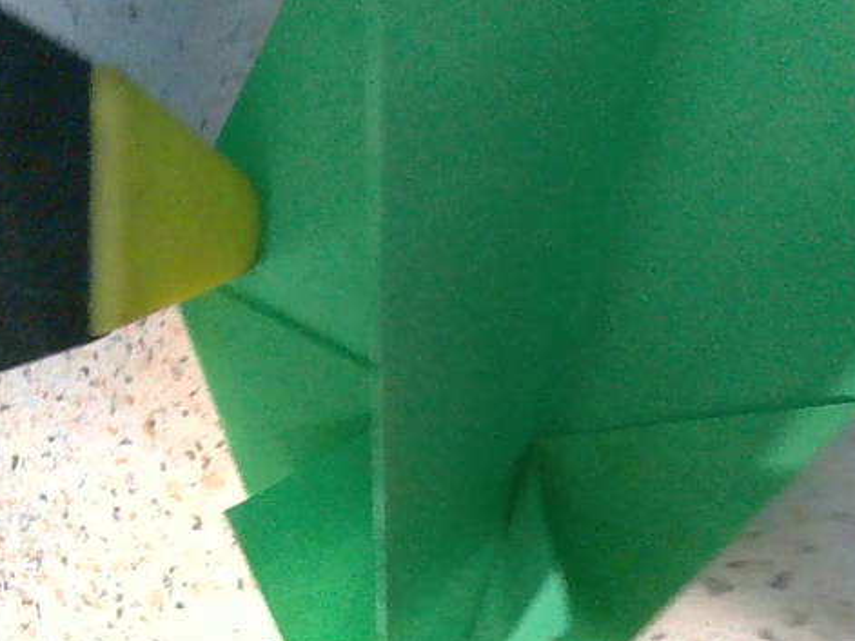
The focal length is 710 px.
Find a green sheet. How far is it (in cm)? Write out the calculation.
Location: (541, 335)
Edges: (222, 416), (852, 416)
Size in pixels = 852 - 222 = 630 px
Actual size ~ 10.5 cm
Depth = focal length * actual size / size in pixels = 710 * 10.5 / 630 = 11.8 cm
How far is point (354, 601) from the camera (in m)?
0.125
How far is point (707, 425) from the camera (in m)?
0.111
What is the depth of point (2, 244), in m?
0.087
